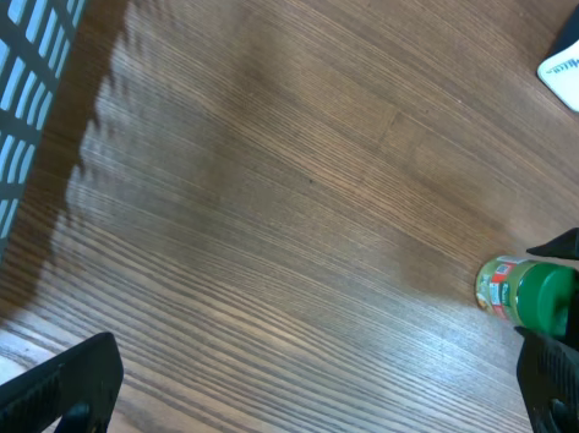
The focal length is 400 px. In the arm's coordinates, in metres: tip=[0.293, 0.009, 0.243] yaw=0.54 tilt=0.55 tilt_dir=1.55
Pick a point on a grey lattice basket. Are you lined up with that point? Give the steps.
Grey lattice basket: at (0, 33)
Where the gripper would land: (226, 253)
Offset right in the picture: about -0.107 m
Offset up in the picture: about 0.109 m
Picture right, in the arm's axes = (cos(yaw), sin(yaw)) = (cos(0.54), sin(0.54)) = (0.858, 0.514)
Picture up, in the arm's axes = (-sin(yaw), cos(yaw)) = (-0.514, 0.858)
Move = offset right * picture right + offset up * picture up = -0.107 * (0.858, 0.514) + 0.109 * (-0.514, 0.858) = (-0.148, 0.039) m
Goal = tip + move = (0.293, 0.009) + (-0.148, 0.039) = (0.145, 0.048) m
Length of the move = sqrt((-0.148)^2 + 0.039^2) = 0.153 m
Lined up (within 0.02 m)? 0.153 >= 0.02, so no
